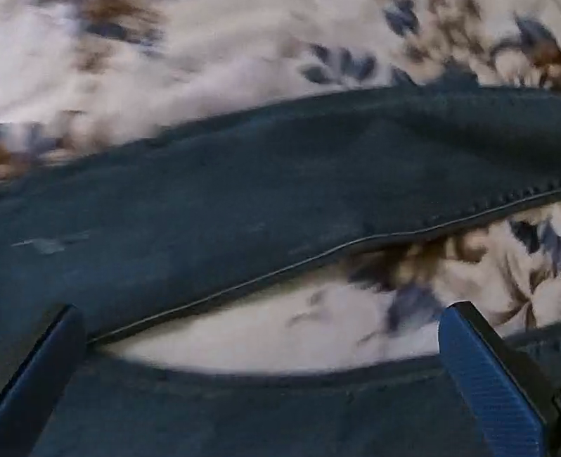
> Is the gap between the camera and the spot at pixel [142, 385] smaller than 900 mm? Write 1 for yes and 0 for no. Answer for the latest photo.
1
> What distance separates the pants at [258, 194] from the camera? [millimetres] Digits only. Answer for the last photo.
369
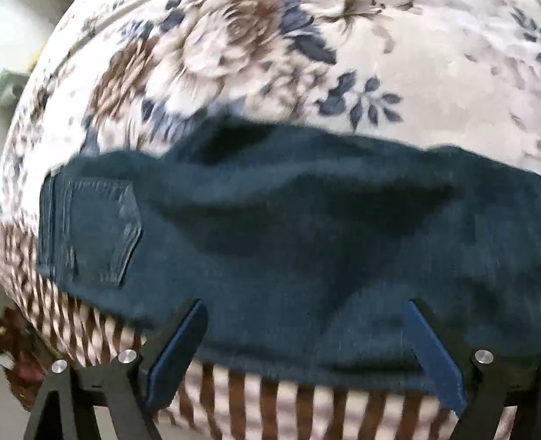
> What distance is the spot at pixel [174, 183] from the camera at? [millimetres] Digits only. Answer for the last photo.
225
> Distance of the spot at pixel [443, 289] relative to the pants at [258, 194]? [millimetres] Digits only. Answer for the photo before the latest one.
183
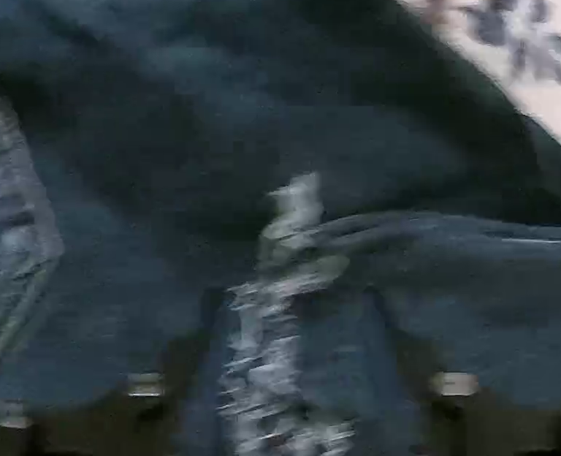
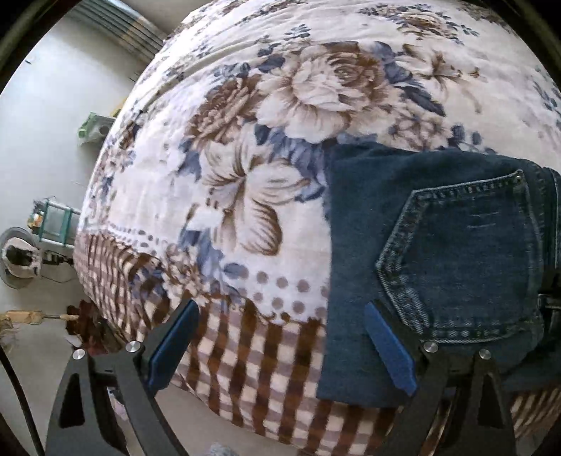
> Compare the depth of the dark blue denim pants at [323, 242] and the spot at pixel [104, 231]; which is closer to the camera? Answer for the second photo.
dark blue denim pants at [323, 242]
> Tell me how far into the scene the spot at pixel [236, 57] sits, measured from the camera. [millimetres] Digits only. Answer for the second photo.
248
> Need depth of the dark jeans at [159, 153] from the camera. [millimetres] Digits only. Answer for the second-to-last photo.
133
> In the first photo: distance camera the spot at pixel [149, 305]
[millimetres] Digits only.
362
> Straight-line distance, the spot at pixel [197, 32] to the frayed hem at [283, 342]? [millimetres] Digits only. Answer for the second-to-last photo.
102
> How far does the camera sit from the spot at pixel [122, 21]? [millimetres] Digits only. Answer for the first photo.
419
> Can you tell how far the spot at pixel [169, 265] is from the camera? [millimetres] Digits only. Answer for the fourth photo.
252
